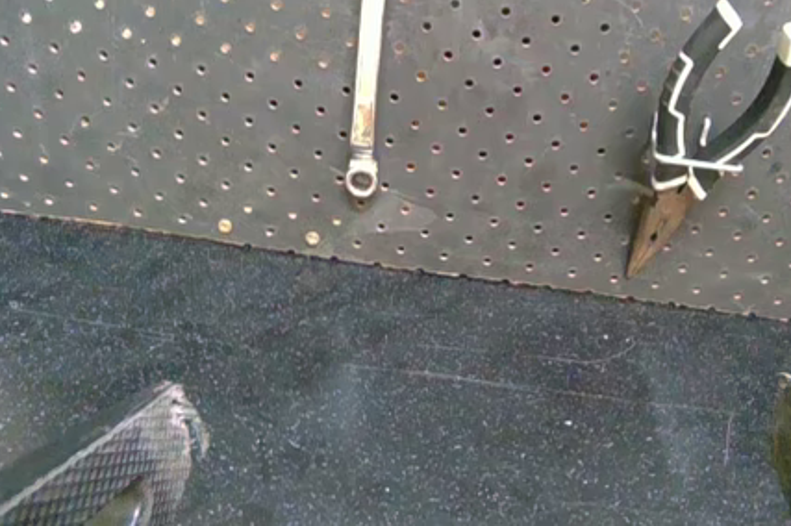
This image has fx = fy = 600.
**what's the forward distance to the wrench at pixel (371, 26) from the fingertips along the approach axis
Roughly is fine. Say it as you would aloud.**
Nine inches

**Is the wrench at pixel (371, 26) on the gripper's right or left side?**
Left

